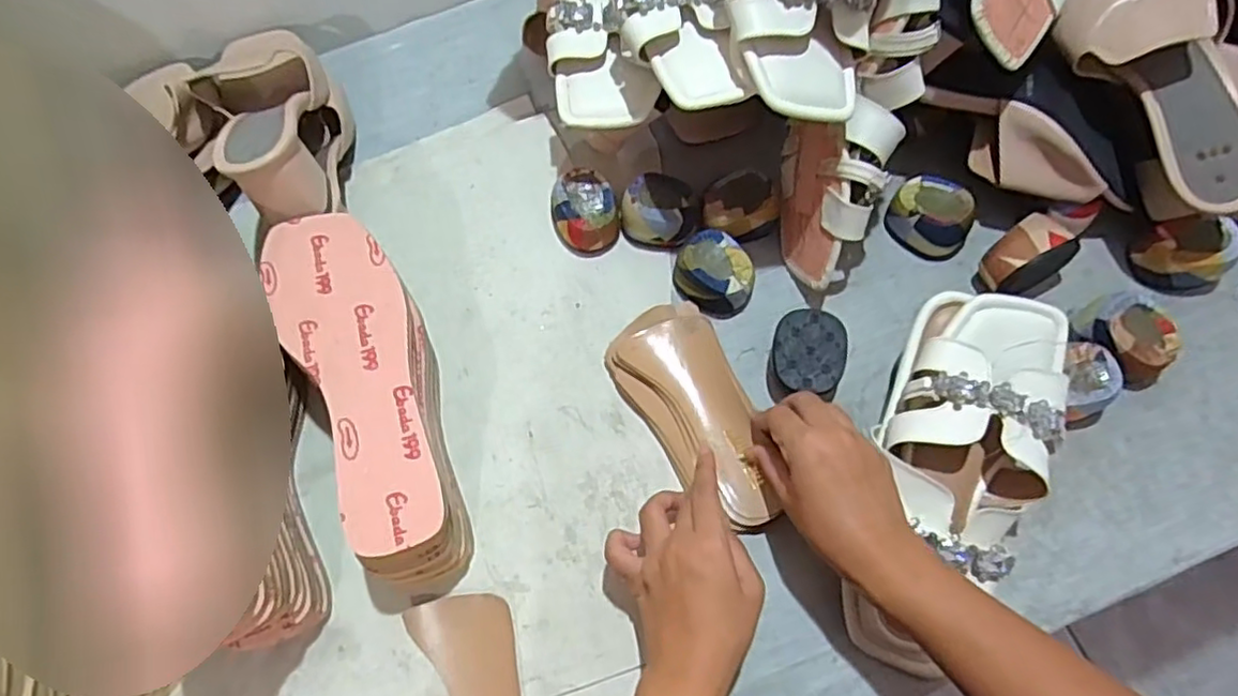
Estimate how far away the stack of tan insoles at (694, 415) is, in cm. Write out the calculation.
Endpoints: (643, 312), (753, 531)
True span: about 17.2 cm
Span in the image = sqrt((753 - 643)^2 + (531 - 312)^2) = 245 px
Focal length: about 690 px
Depth = focal length * true span / span in the image = 690 * 17.2 / 245 = 48.4 cm
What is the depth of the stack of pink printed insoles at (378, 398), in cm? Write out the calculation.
Endpoints: (313, 214), (436, 578)
True span: about 26.4 cm
Span in the image = sqrt((436 - 313)^2 + (578 - 214)^2) = 384 px
Depth = focal length * true span / span in the image = 690 * 26.4 / 384 = 47.4 cm
